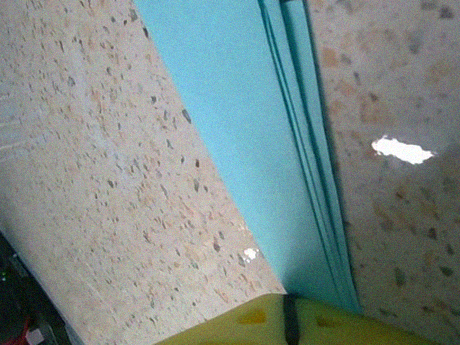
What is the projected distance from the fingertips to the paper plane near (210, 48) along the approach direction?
12 millimetres
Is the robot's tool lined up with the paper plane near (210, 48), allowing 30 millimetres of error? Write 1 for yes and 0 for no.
0
